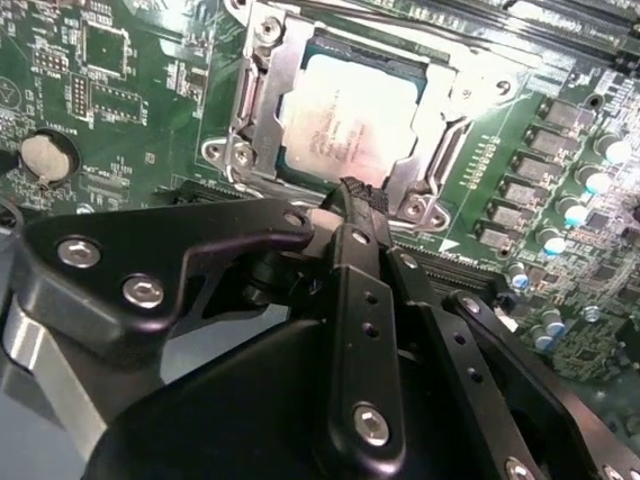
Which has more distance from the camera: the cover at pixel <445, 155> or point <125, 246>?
The cover at pixel <445, 155>
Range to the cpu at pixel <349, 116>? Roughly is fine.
15 cm
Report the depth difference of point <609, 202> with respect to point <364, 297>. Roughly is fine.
8 cm
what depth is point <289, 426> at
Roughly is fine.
7 cm
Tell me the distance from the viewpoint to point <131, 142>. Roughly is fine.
18 cm
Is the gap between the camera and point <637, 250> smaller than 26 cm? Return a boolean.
True
